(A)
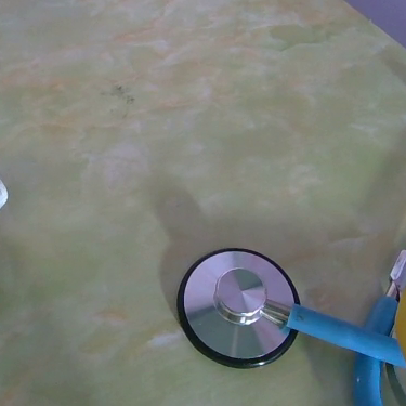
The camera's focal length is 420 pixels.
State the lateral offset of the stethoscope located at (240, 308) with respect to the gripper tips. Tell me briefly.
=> Approximately 2.1 centimetres to the right.
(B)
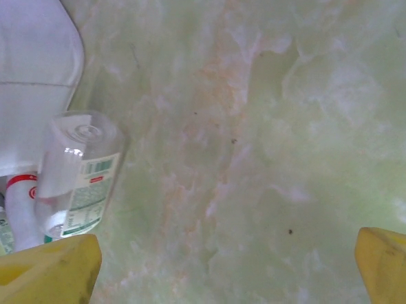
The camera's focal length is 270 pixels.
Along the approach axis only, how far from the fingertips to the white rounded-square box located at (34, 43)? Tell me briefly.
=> About 21.3 centimetres.
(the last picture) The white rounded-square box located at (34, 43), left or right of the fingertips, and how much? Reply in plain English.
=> For the white rounded-square box located at (34, 43): 19.0 centimetres to the left.
